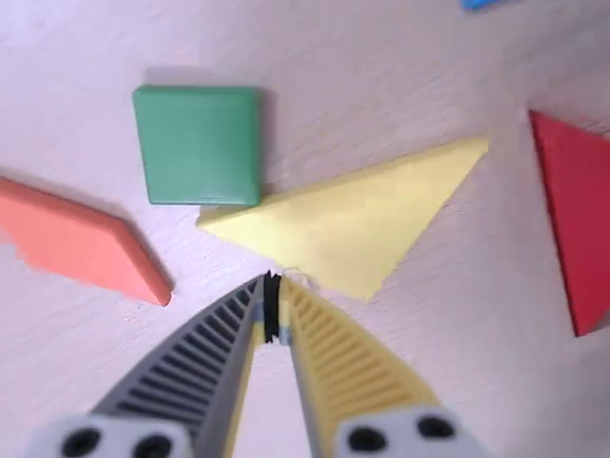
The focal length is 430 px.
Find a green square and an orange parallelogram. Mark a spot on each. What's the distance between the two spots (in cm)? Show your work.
Green square: pixel (198, 143), depth ≈ 12.5 cm
Orange parallelogram: pixel (81, 243), depth ≈ 13.9 cm
Difference across the image ≈ 5.0 cm
Depth difference = 13.9 − 12.5 = 1.4 cm
Straight-line distance = √(difference across the image² + depth difference²) = √(5.0² + 1.4²) = 5.2 cm
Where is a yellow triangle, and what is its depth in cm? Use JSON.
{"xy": [353, 224], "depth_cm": 14.5}
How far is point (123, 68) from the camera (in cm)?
12.0
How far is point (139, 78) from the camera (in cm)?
12.1
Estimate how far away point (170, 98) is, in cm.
11.9
